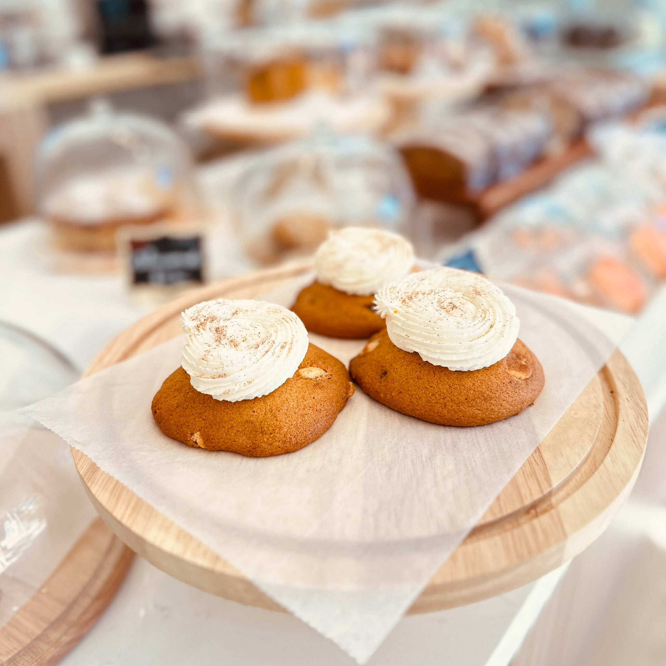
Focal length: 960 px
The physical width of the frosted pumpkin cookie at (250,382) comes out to 10 centimetres.
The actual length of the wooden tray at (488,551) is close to 27 centimetres.
